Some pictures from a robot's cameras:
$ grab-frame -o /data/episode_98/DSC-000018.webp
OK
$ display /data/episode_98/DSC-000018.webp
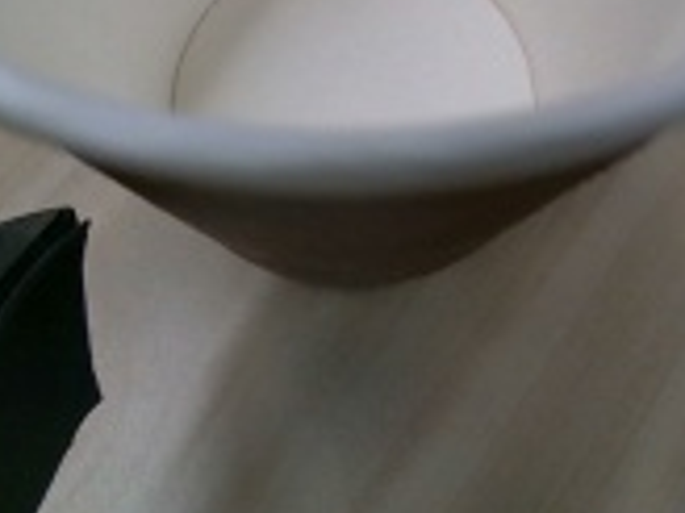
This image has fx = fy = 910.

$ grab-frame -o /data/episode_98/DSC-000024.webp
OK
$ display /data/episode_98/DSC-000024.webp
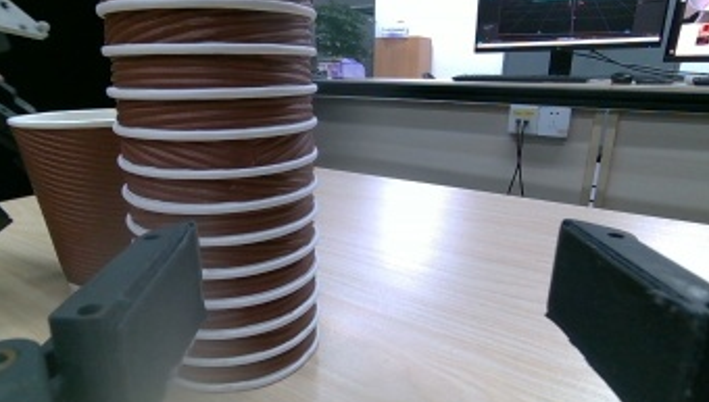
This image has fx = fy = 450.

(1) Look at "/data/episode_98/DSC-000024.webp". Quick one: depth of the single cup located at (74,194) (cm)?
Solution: 25.1 cm
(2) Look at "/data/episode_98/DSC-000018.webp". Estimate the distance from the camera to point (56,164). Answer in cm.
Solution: 15.8 cm
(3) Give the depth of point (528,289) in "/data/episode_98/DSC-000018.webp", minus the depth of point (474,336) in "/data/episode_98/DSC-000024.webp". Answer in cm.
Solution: -8.9 cm
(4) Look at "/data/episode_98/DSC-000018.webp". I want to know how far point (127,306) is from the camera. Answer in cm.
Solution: 15.3 cm
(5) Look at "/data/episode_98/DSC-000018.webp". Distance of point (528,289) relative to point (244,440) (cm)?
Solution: 5.3 cm
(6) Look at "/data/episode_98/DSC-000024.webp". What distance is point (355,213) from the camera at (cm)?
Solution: 45.2 cm
